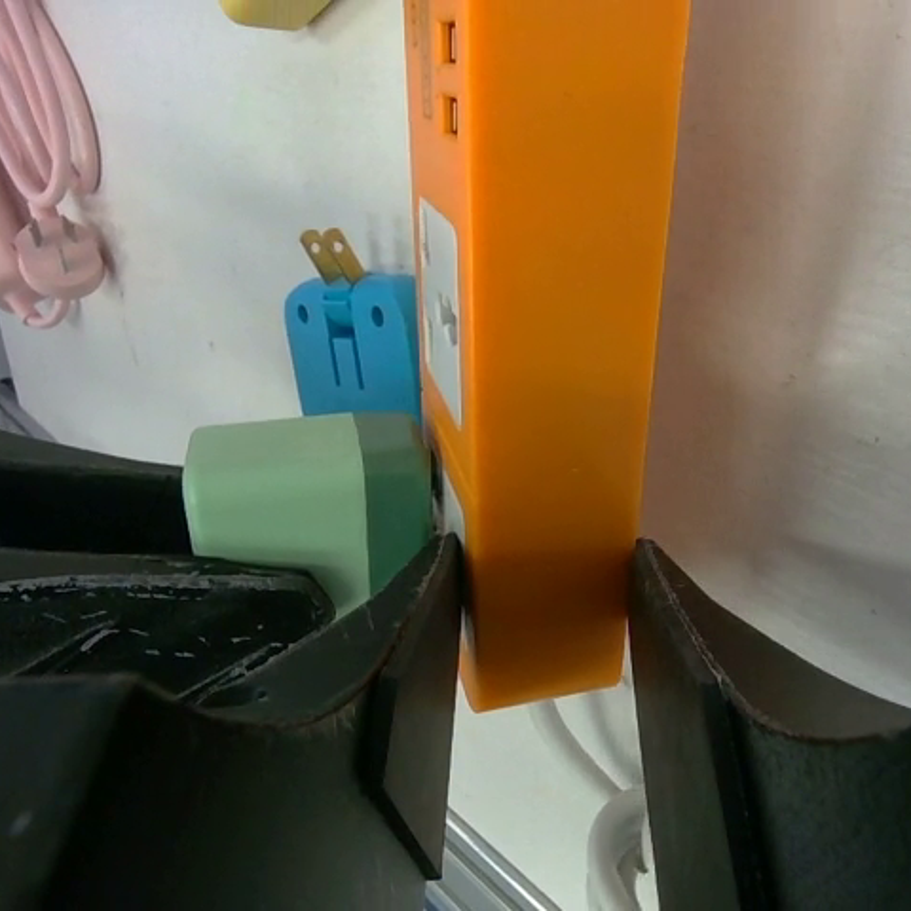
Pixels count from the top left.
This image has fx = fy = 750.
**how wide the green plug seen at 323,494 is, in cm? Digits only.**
4.3

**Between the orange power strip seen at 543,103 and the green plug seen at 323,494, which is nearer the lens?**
orange power strip

